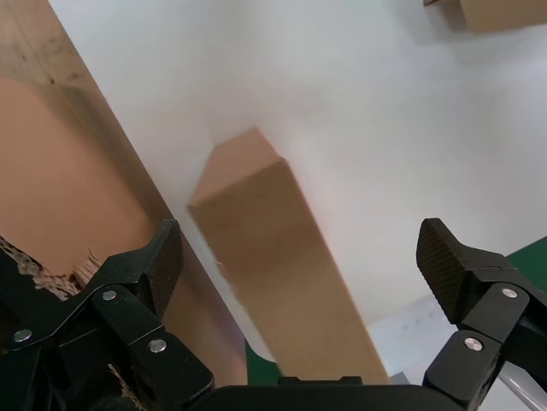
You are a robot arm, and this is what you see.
whether pixel 38,266 is farther from the viewer than pixel 141,371
Answer:
yes
nearer the camera? pixel 536,211 or pixel 314,89
Answer:
pixel 314,89
Give the depth of pixel 505,224 relative to the camera. In cm, please.
Answer:
around 39.2 cm
I'd like the distance from the camera to pixel 493,66. In cm, please.
Answer:
around 34.7 cm
Work out how far pixel 415,124 is from the camera's viewpoint. In cm, please.
Answer:
around 35.2 cm
